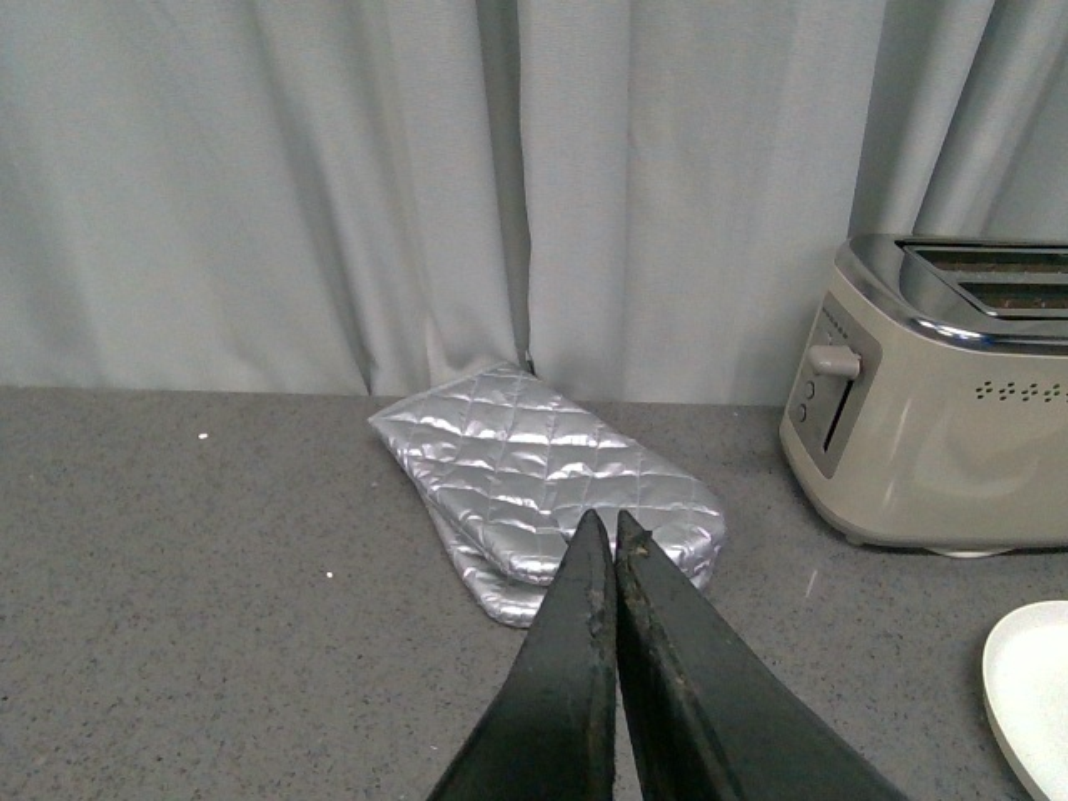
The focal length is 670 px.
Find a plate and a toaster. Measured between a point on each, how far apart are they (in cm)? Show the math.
Plate: pixel (1025, 654), depth ≈ 40.4 cm
Toaster: pixel (925, 426), depth ≈ 41.3 cm
Gap in the image plane ≈ 15.0 cm
Depth gap = 41.3 - 40.4 = 0.9 cm
Total distance = √(gap in the image plane² + depth gap²) = √(15.0² + 0.9²) = 15.0 cm
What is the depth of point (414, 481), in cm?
49.7
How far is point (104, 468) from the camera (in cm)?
53.5
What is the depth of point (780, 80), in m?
0.473
